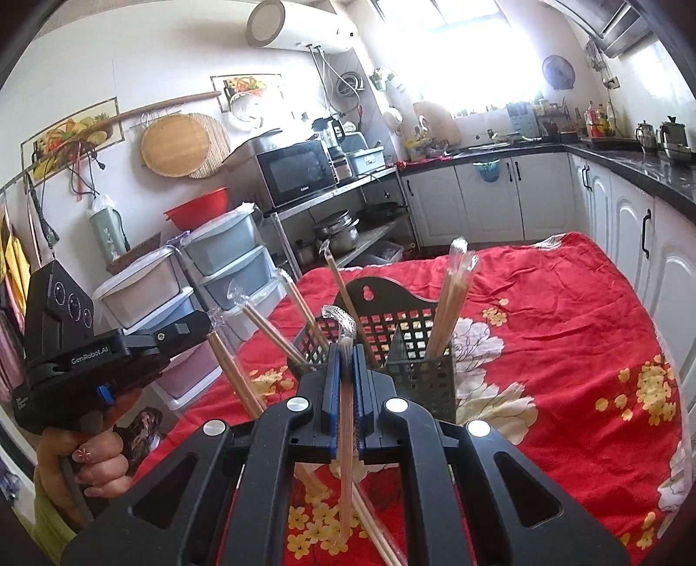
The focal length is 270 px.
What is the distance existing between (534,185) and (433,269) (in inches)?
54.42

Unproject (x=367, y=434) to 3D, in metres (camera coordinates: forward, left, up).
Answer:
(0.071, -0.007, -0.044)

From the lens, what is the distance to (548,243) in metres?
0.503

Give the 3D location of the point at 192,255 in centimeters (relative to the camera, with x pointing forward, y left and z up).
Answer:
(85.7, 56.0, 11.4)

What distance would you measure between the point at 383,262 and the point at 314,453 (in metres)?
1.557

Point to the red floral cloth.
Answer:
(587, 348)

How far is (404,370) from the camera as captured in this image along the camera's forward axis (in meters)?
0.233

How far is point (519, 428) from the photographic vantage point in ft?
0.660

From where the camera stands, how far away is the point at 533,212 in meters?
1.401

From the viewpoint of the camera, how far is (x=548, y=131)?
4.274ft

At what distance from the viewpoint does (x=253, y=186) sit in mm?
1094

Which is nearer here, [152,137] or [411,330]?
[411,330]

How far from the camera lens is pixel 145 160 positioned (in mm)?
868

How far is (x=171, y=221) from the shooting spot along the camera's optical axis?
1034mm

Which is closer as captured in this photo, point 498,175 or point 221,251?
point 221,251

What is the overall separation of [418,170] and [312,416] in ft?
6.416

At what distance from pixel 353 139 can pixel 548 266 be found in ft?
5.608

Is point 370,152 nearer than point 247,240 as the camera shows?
No
